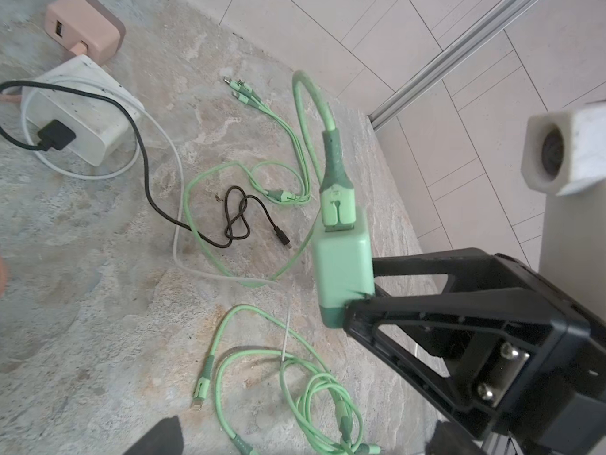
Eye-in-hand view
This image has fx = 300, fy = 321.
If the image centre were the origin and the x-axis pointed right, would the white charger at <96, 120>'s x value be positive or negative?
negative
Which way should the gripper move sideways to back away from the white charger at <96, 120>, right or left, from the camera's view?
right
